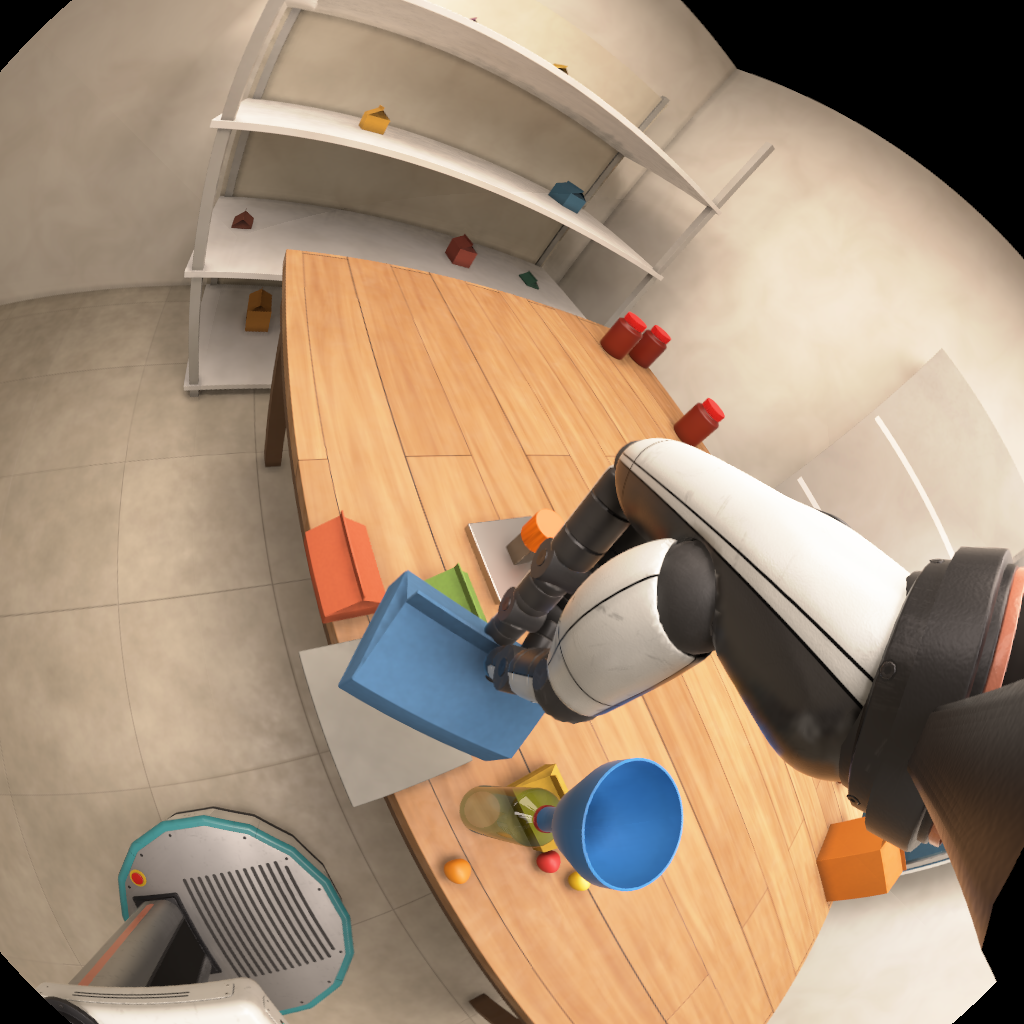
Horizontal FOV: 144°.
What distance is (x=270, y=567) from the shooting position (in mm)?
1277

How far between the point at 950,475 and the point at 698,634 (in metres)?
1.96

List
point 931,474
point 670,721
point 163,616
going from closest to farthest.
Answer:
1. point 670,721
2. point 163,616
3. point 931,474

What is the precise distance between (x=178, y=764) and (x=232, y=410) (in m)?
1.44

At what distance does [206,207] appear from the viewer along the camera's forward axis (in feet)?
2.58

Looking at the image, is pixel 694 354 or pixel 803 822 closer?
pixel 803 822

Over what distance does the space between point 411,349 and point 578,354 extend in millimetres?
684

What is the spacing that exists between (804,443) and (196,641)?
2.82 metres

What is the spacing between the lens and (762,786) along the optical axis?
691mm

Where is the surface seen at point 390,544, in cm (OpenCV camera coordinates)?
(-18.1, 4.8, 58.6)

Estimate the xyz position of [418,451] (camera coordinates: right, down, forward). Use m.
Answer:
(-0.168, -0.109, 0.714)

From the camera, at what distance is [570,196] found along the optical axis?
67.04 inches

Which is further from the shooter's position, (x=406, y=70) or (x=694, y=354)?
(x=694, y=354)

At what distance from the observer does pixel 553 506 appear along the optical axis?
0.82 meters

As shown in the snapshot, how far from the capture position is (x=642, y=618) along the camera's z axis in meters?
0.10

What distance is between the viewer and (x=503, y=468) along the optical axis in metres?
0.81

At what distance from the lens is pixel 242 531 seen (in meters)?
1.28

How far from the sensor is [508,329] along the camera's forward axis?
117.3 centimetres

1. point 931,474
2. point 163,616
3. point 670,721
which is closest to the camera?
point 670,721

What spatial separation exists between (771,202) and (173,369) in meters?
3.40

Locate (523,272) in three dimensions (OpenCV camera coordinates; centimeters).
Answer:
(7.6, -158.2, 237.0)

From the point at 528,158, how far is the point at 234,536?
2561mm

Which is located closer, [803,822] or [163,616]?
[803,822]
